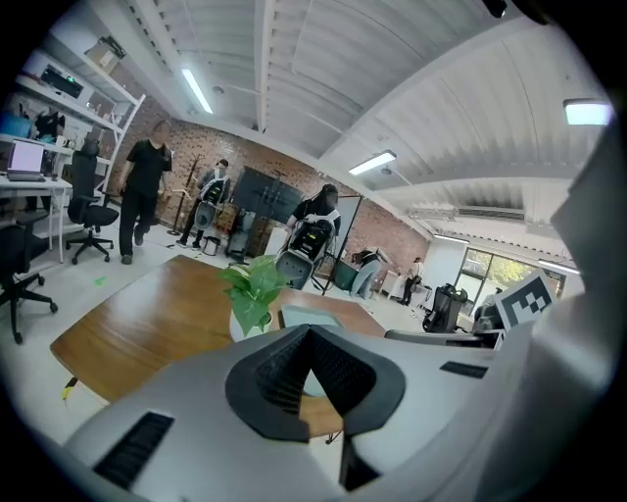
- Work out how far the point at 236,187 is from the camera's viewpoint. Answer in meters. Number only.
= 2.265
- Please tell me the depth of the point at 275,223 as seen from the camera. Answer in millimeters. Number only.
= 3182
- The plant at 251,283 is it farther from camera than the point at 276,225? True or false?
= false
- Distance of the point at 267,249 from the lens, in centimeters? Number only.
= 297.1
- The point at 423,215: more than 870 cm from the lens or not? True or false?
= false
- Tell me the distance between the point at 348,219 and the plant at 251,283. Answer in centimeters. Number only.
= 188.3
